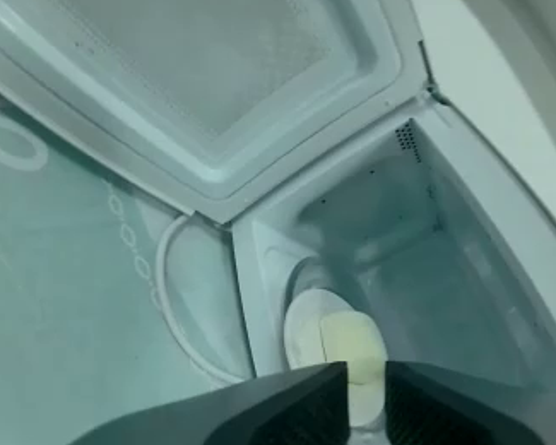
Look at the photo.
distance from camera to the dish near (x=307, y=320) (centimeters) ... 20.9
pixel (x=307, y=300) depth value (centimeters) ... 22.1
3D distance between pixel (x=500, y=190) and the dish near (x=307, y=320) (centimeters) ... 18.0
depth of pixel (x=284, y=344) (centimeters) ... 18.3
pixel (x=500, y=190) distance to camera (centimeters) ... 12.5
